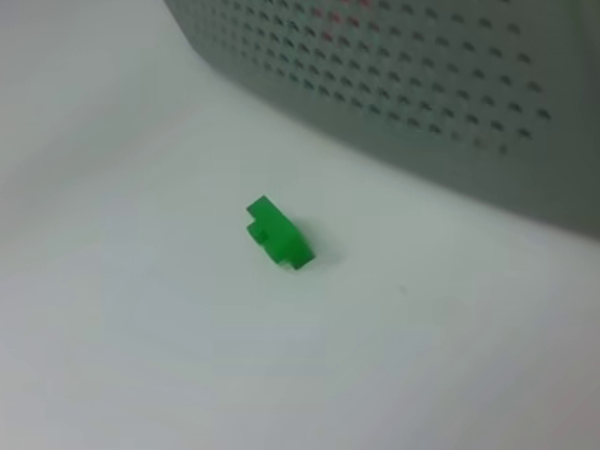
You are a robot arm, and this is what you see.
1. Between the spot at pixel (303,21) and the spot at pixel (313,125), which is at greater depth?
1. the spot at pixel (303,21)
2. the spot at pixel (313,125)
2
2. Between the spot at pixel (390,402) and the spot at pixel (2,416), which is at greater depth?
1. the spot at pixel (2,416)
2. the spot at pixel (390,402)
1
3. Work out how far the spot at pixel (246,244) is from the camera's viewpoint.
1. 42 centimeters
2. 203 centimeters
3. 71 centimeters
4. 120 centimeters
1
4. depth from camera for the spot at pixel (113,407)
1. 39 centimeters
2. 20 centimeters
1
